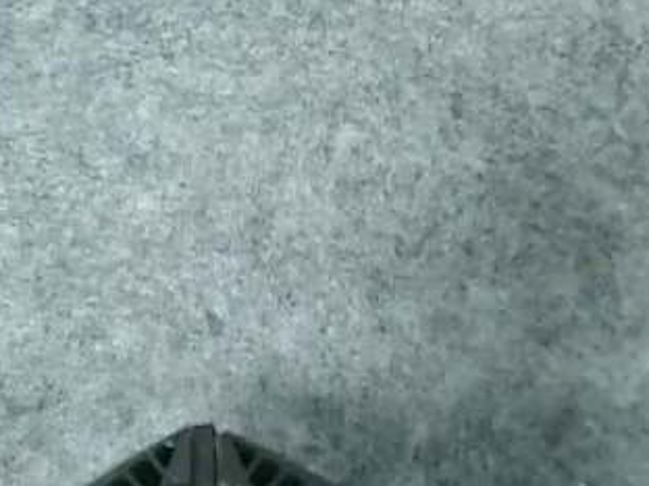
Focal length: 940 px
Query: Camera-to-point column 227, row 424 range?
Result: approx. 15.9 centimetres
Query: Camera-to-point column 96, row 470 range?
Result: approx. 15.4 centimetres
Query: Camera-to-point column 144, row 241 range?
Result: approx. 17.0 centimetres
